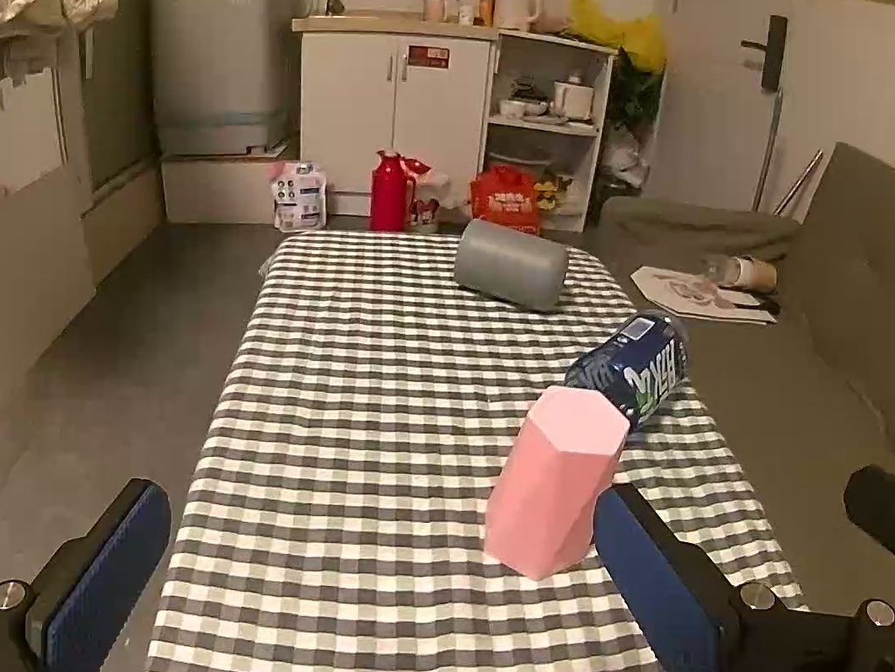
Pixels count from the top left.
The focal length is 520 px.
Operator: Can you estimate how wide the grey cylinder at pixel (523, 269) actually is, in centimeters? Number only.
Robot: 6.7
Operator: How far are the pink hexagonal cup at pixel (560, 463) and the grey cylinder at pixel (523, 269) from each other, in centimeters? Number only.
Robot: 28.7
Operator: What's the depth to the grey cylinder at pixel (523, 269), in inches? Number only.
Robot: 18.9
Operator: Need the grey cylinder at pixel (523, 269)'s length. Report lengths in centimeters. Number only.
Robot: 10.7
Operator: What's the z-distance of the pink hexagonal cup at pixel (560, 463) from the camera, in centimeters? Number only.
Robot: 22.5
